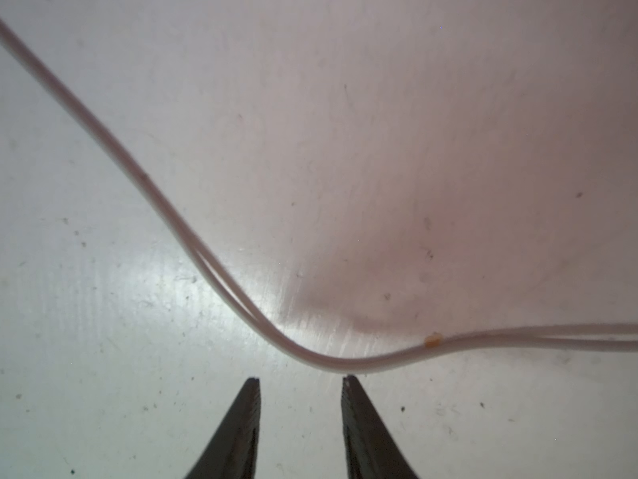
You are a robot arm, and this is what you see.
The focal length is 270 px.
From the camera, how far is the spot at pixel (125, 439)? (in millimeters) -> 141 millimeters.
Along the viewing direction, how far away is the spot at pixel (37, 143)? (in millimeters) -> 100 millimeters.
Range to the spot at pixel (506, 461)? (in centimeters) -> 13.0 centimeters.
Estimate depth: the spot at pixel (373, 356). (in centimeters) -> 11.8 centimeters.
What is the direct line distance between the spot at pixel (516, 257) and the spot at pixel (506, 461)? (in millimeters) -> 94 millimeters.
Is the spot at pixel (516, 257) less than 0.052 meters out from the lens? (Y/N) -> N.
